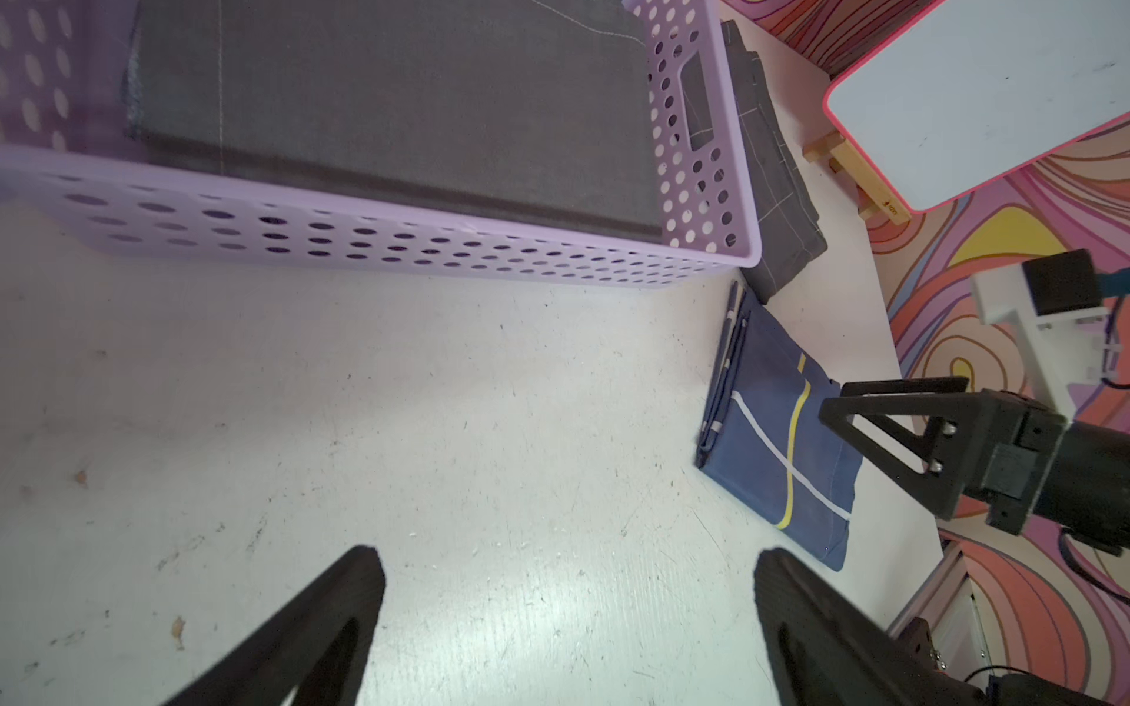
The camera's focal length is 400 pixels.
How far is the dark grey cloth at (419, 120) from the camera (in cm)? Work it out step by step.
Actual size: about 26.9 cm
Edges: (141, 120), (648, 120)
Apparent size = 648 - 141 = 507 px
Depth = focal length * actual size / apparent size = 400 * 26.9 / 507 = 21.2 cm
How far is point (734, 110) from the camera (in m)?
0.273
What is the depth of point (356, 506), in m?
0.185
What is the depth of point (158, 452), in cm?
15.2
